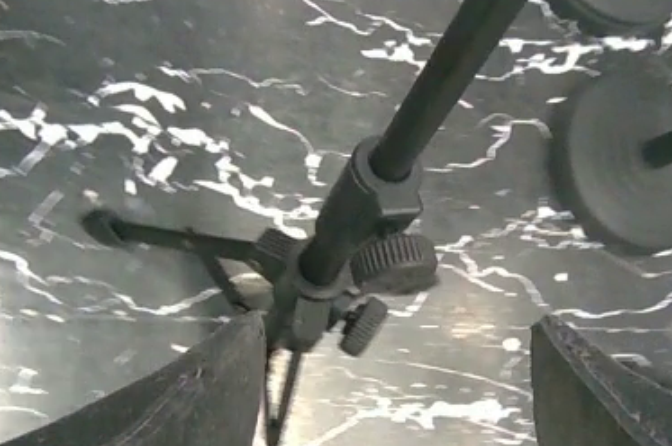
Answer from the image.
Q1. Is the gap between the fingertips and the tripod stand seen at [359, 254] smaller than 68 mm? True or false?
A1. true

